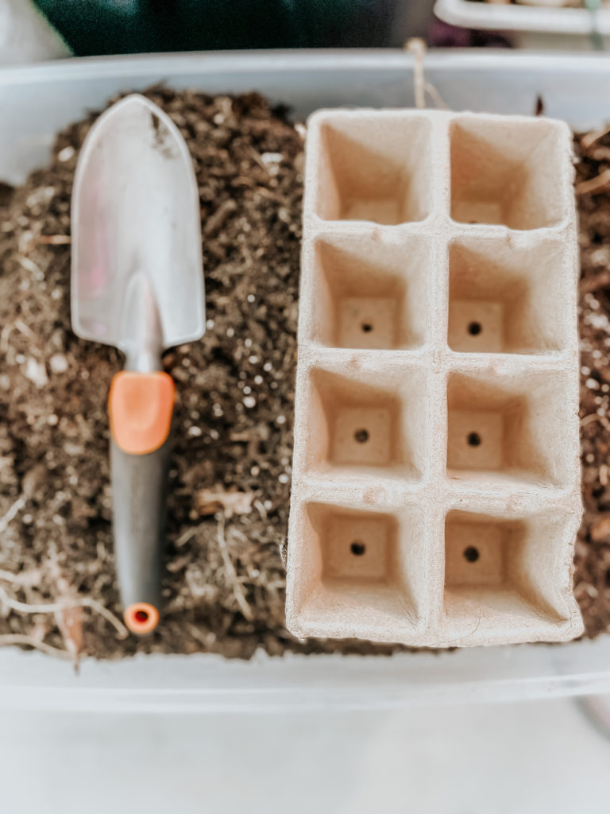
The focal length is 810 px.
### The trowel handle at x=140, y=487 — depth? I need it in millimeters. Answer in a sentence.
From where the picture was taken, the trowel handle at x=140, y=487 is about 452 millimeters away.

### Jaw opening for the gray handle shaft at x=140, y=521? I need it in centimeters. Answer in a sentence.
Side to side, the width of the gray handle shaft at x=140, y=521 is about 2.9 centimeters.

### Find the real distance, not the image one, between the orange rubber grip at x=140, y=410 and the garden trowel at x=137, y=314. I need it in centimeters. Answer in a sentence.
distance from the orange rubber grip at x=140, y=410 to the garden trowel at x=137, y=314 is roughly 6.0 centimeters

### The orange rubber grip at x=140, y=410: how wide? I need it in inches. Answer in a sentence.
Width-wise, the orange rubber grip at x=140, y=410 comes in at 1.4 inches.

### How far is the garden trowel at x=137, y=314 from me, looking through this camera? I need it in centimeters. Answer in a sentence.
The garden trowel at x=137, y=314 has a depth from the camera of 46.9 centimeters.

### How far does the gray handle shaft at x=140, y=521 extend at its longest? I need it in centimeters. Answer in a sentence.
The length of the gray handle shaft at x=140, y=521 is about 8.2 centimeters.

